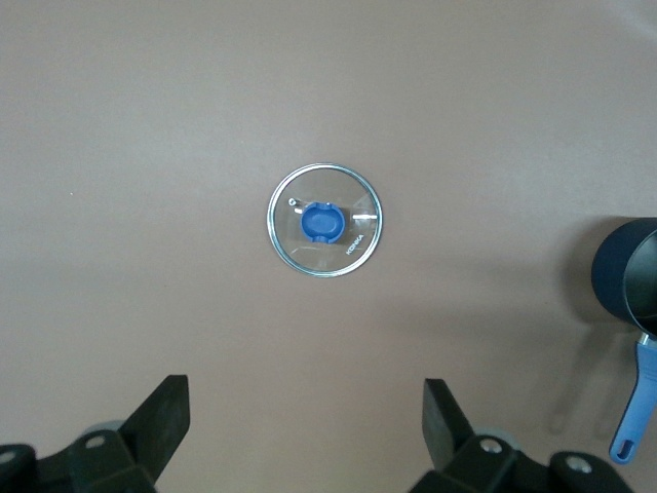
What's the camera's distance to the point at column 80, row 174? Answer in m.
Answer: 0.619 m
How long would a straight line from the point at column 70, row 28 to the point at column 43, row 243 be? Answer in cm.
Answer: 33.4 cm
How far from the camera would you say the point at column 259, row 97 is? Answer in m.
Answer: 0.590 m
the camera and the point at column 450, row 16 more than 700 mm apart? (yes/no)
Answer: No
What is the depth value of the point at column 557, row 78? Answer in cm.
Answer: 56.4 cm
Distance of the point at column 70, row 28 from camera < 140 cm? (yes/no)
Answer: Yes
